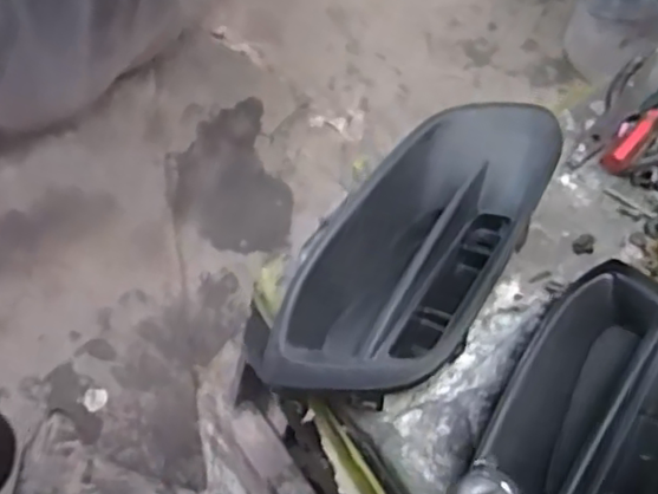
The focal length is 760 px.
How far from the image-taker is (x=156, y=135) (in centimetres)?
163.3

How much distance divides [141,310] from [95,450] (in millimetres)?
261

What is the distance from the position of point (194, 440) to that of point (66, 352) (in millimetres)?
278

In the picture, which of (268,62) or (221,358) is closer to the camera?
(221,358)

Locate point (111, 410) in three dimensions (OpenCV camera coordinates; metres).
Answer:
(-0.382, 0.288, 1.335)

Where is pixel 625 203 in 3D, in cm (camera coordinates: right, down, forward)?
(26.9, -3.9, 68.3)

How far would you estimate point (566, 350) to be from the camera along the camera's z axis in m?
0.601

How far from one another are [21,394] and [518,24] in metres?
1.382

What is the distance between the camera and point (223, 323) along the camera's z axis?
55.75 inches

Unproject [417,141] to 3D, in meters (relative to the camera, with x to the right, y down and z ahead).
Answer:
(0.074, -0.088, 0.632)

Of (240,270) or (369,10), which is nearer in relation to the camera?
(240,270)

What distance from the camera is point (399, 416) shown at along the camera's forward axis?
561 mm

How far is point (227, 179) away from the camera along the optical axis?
1559 millimetres

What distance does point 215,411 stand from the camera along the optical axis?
1354 millimetres

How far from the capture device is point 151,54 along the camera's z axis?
1.591 meters

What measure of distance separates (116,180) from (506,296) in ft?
3.486

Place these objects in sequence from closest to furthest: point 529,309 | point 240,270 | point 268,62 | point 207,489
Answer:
point 529,309 → point 207,489 → point 240,270 → point 268,62

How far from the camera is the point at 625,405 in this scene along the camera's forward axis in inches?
21.96

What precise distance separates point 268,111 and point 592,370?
1.157 metres

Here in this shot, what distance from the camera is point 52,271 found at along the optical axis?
141.3 cm

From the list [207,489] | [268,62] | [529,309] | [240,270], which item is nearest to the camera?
[529,309]

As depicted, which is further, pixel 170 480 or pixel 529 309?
pixel 170 480

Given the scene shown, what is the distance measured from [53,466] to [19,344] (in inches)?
8.89
